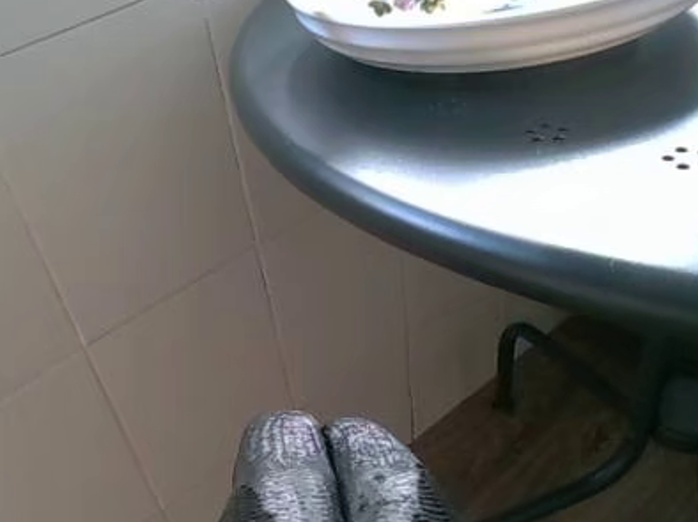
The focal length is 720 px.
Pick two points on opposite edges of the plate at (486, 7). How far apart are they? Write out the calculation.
Real size ≈ 16.6 cm
Edge pixels: (293, 7), (688, 7)
Apparent size = 688 - 293 = 395 px
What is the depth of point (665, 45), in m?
0.302
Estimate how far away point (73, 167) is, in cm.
51.4
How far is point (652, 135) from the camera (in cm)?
25.6
